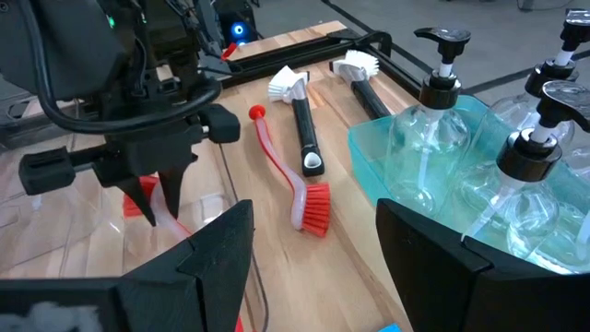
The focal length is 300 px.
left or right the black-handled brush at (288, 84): left
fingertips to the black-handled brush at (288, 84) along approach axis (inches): 17.6
